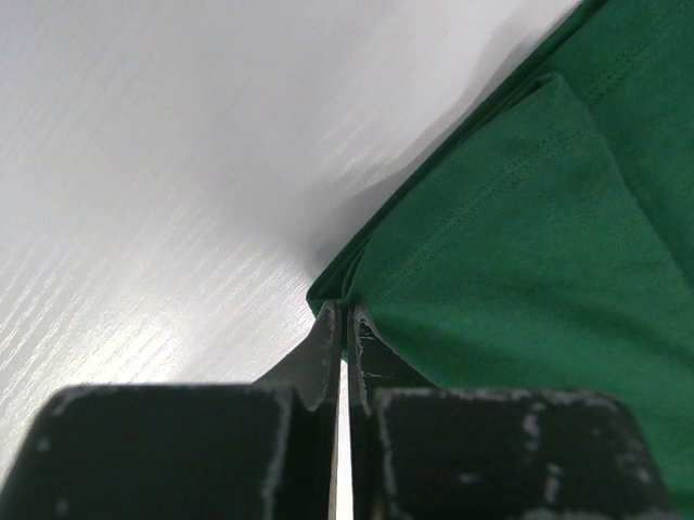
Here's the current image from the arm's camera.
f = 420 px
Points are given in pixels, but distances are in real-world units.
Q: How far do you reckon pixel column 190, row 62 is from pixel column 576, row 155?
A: 13.3 centimeters.
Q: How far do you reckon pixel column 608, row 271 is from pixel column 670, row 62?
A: 7.5 centimeters.
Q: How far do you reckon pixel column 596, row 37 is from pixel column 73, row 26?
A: 16.4 centimeters.
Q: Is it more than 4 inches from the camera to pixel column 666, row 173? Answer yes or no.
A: Yes.
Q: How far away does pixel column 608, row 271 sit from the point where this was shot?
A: 15.9 centimeters.
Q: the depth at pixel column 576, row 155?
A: 14.3 centimeters.
